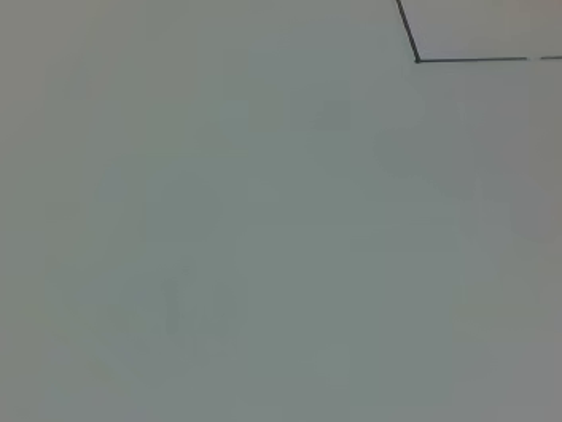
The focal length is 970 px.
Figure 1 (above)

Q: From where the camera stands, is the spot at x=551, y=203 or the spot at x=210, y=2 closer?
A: the spot at x=551, y=203
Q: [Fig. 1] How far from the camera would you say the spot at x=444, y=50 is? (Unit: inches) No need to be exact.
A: about 19 in
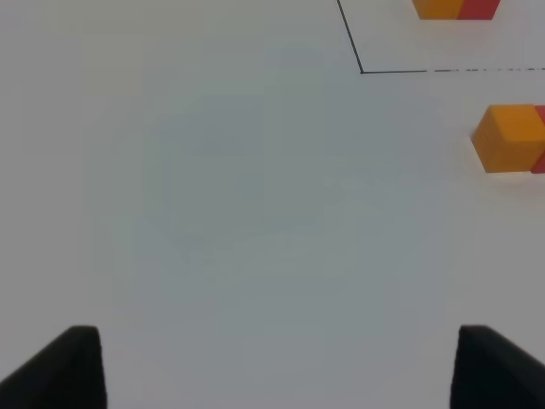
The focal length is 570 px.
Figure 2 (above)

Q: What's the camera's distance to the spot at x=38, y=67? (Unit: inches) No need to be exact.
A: about 17 in
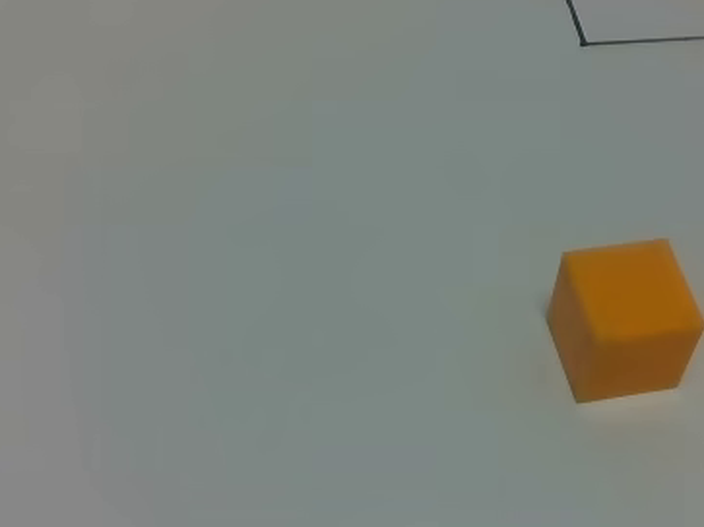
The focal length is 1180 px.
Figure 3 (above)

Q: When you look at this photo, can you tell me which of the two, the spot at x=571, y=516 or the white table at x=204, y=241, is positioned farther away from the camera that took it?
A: the white table at x=204, y=241
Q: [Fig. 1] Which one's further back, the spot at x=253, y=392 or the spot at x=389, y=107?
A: the spot at x=389, y=107
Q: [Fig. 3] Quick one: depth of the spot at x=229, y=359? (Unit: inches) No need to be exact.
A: about 14 in
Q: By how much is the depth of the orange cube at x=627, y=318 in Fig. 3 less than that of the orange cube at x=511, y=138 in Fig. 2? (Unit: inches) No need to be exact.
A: 2 in
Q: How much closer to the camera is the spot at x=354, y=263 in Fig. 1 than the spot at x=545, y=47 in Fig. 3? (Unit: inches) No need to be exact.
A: 3 in
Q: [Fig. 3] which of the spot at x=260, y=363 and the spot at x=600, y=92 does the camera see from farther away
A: the spot at x=600, y=92
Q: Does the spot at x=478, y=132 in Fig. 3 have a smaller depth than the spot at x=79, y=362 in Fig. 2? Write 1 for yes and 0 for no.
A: 0
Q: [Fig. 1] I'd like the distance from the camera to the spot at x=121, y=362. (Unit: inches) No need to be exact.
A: about 13 in
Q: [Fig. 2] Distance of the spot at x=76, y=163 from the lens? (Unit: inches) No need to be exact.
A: about 15 in
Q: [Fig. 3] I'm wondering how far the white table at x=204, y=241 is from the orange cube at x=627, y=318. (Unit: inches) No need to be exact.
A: about 5 in
